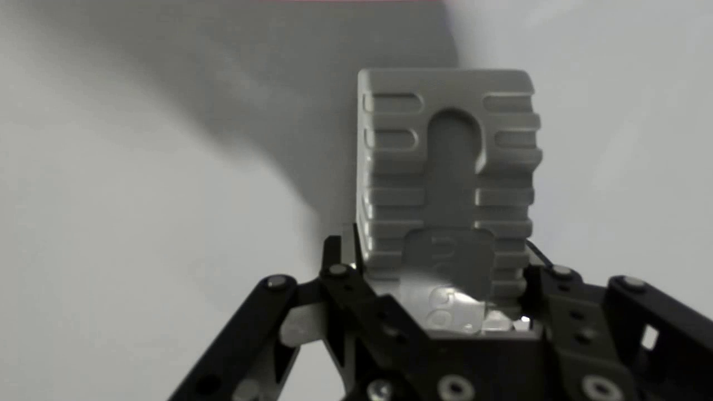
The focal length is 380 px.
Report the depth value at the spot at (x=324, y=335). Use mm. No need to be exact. Approx. 119 mm.
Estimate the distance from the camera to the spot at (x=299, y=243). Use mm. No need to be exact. Approx. 187 mm.
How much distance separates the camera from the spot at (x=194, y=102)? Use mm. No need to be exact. Approx. 168 mm.
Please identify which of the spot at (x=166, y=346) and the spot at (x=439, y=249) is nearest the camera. The spot at (x=439, y=249).
